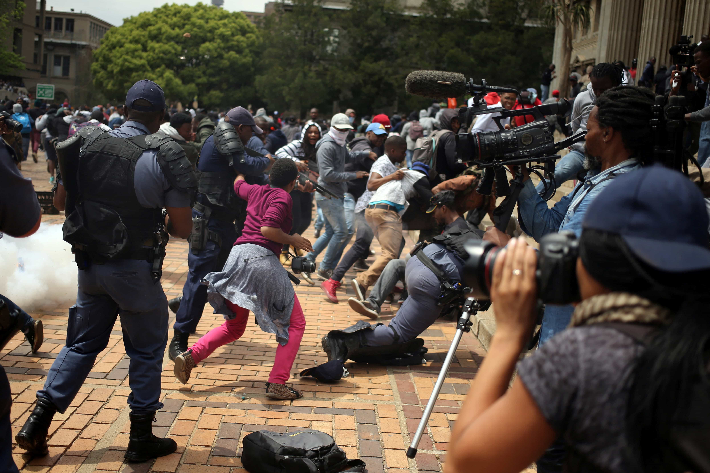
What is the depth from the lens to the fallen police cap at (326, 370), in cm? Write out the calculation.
Edge pixels: (301, 376), (343, 361)
Actual span across the view ≈ 35.6 cm
Span in pixels = √((343 − 301)² + (376 − 361)²) = 45 px
Focal length ≈ 610 px
Distance from the camera = focal length × actual span ÷ span in pixels = 610 × 35.6 ÷ 45 = 482.6 cm
